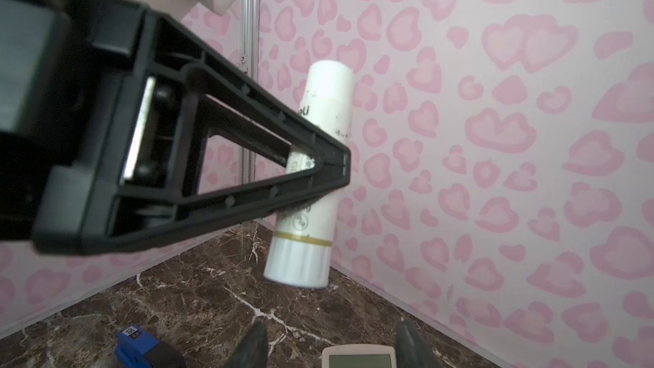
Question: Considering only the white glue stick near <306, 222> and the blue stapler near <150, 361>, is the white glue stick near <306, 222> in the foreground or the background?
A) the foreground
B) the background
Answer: A

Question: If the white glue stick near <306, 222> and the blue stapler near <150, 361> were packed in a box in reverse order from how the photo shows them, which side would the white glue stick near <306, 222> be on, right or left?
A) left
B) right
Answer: A

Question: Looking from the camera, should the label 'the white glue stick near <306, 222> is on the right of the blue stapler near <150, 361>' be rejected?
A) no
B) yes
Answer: A

